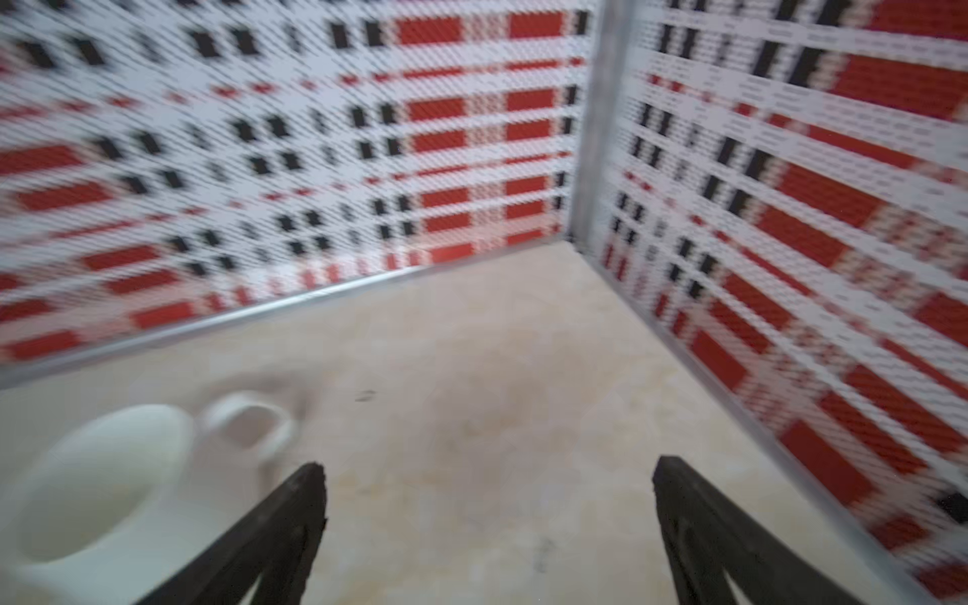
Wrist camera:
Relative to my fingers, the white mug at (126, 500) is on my left.
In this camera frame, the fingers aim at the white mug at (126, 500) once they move down.
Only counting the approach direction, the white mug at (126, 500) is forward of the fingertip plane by 3.1 inches.
